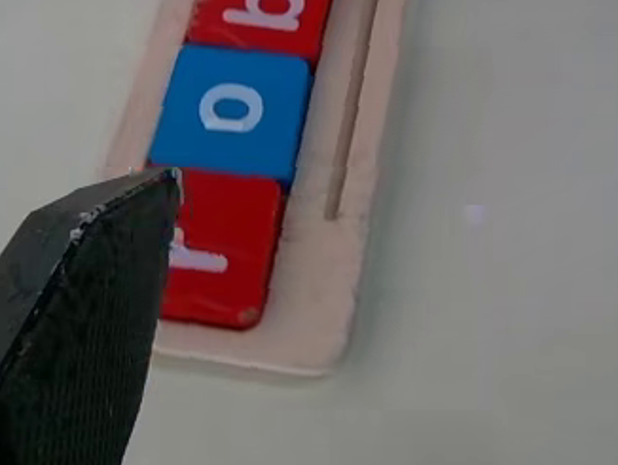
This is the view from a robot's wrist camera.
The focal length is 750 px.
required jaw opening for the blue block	3.2 centimetres.
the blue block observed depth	17.0 centimetres.
